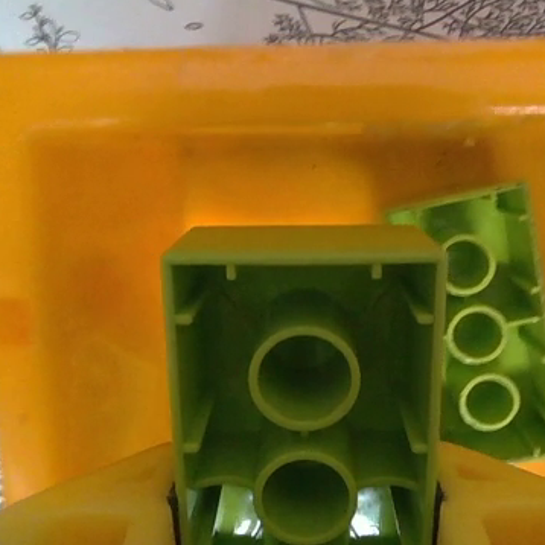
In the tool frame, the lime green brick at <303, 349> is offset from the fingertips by 0.0 cm left, 2.0 cm up and 0.5 cm forward.
